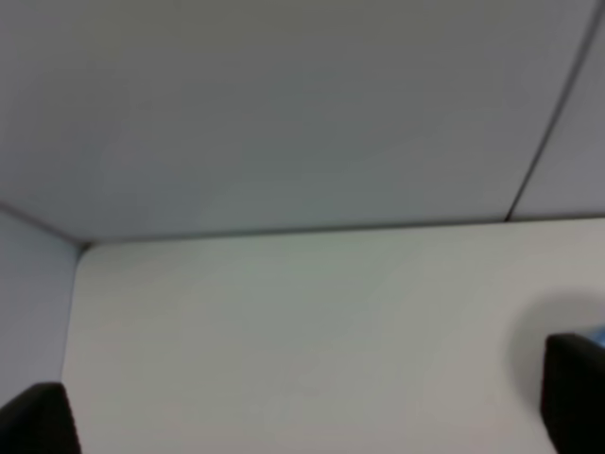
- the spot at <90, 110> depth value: 0.35 metres
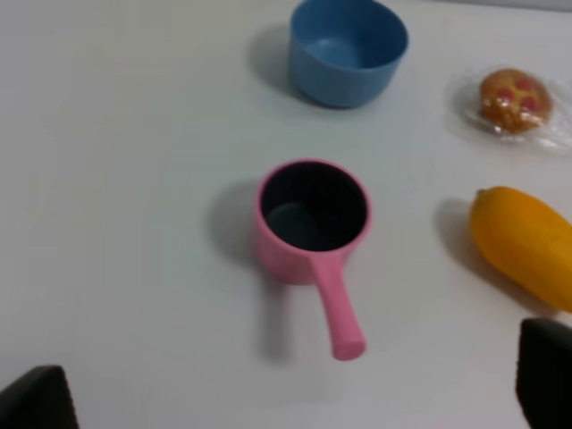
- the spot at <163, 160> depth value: 0.46 metres
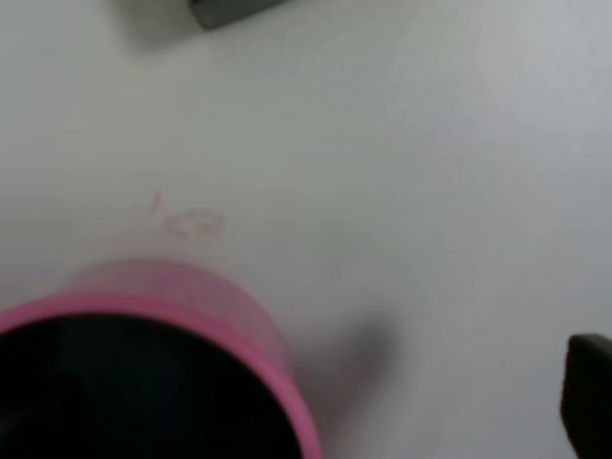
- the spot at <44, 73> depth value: 0.17 metres
